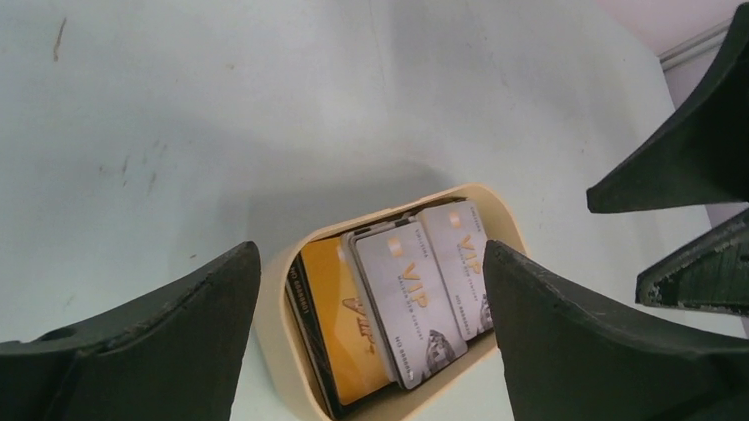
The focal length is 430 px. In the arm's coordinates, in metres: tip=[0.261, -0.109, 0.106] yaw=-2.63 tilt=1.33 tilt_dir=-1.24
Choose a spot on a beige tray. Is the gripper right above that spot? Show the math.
Beige tray: pixel (395, 405)
Where the gripper would land: (292, 282)
Error right in the image ~ 0.067 m
Error up in the image ~ -0.055 m
Image right, in the arm's axes = (cos(yaw), sin(yaw)) = (cos(-2.63), sin(-2.63)) = (-0.872, -0.490)
Image up, in the arm's axes = (-sin(yaw), cos(yaw)) = (0.490, -0.872)
Move = error right * image right + error up * image up = 0.067 * (-0.872, -0.490) + (-0.055) * (0.490, -0.872) = (-0.085, 0.015) m
Target = tip + move = (0.261, -0.109) + (-0.085, 0.015) = (0.176, -0.094) m
Distance to move = sqrt((-0.085)**2 + 0.015**2) = 0.086 m
Lined up (within 0.02 m)? 0.086 >= 0.02, so no
